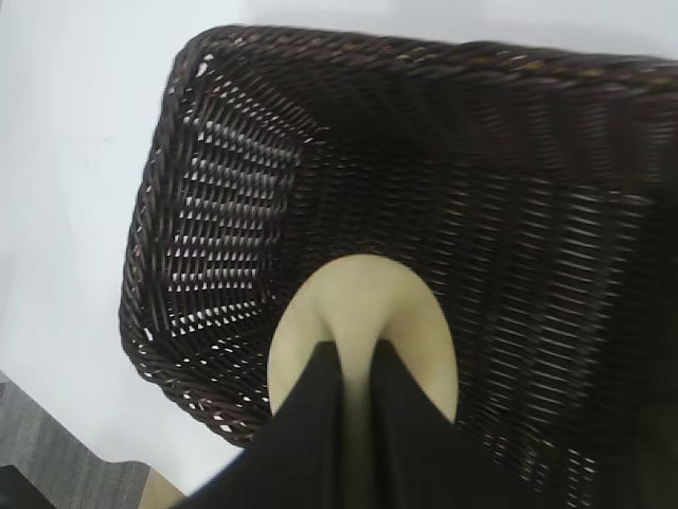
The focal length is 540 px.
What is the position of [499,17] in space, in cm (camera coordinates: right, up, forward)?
(9.5, 13.6, 33.0)

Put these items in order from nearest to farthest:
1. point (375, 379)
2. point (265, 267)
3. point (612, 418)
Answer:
point (375, 379) → point (612, 418) → point (265, 267)

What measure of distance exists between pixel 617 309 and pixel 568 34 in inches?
6.12

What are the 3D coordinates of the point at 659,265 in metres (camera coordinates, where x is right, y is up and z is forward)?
(0.153, -0.011, 0.265)

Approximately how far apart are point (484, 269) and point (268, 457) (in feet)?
0.806

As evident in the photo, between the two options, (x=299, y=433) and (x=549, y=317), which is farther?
(x=549, y=317)

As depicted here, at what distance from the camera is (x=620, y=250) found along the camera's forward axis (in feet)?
0.902

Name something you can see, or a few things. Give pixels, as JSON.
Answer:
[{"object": "pastry", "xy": [360, 301]}]

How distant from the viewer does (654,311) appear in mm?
264

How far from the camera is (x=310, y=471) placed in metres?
0.071

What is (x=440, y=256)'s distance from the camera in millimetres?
317

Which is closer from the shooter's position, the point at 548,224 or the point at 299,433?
the point at 299,433

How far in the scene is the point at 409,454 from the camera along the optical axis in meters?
0.075

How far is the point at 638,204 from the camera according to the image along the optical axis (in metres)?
0.274

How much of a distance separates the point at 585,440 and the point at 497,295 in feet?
0.267

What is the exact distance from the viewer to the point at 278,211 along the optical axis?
368 mm

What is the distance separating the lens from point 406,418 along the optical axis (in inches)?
3.36

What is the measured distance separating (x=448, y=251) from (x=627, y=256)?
0.091 meters
